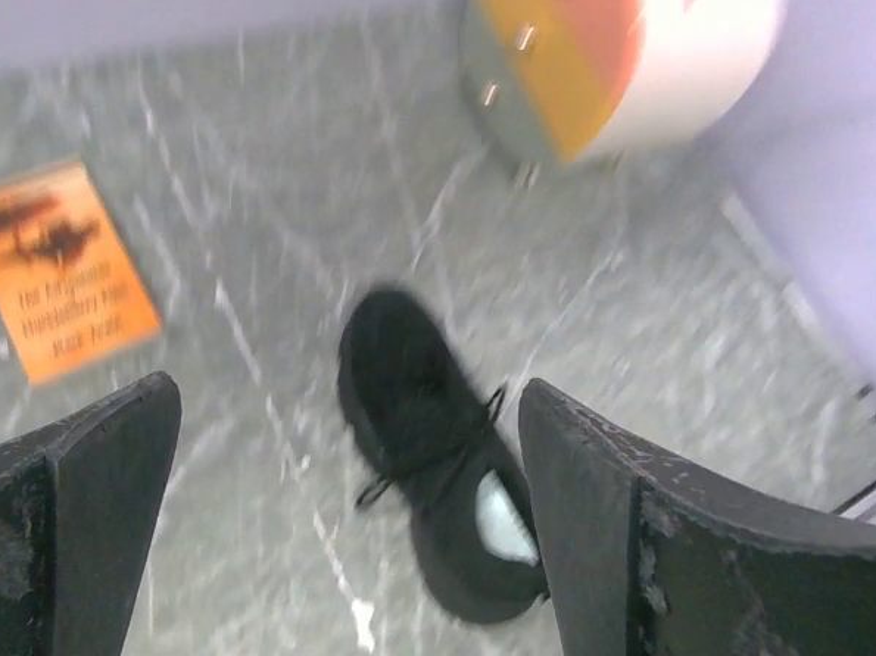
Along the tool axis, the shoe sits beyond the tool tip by 142 millimeters.
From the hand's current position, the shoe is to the right.
